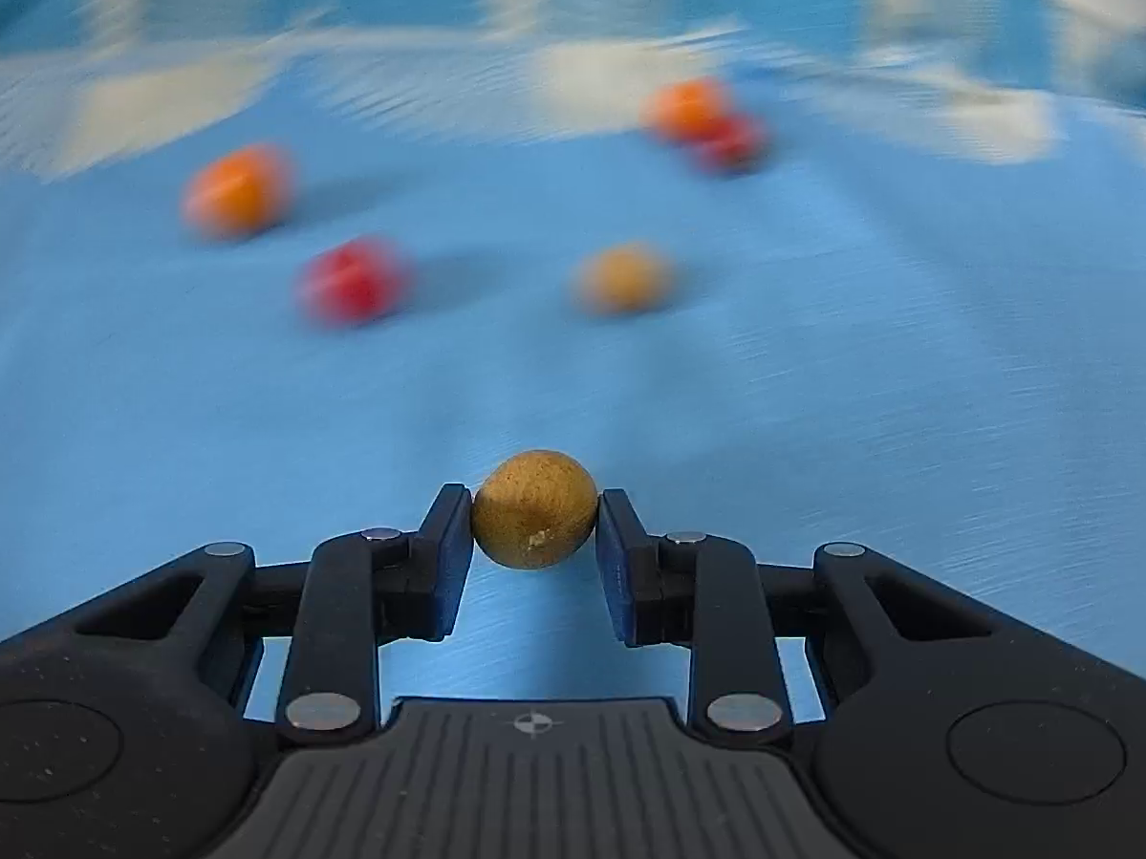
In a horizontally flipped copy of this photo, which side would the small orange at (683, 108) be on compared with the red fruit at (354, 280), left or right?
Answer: Left
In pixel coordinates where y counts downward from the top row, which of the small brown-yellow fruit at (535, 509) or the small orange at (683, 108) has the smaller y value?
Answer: The small orange
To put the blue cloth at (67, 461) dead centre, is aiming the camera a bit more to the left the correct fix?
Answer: Yes
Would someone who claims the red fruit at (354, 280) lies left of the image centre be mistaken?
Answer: No
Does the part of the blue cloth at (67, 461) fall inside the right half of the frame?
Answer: No
